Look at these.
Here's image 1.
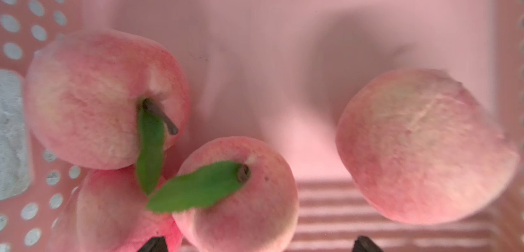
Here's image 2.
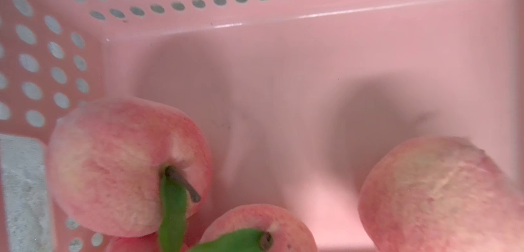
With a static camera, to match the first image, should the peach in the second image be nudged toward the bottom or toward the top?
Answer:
toward the top
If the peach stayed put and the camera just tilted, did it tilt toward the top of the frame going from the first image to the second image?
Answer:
yes
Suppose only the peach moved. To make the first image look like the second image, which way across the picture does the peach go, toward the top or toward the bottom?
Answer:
toward the bottom
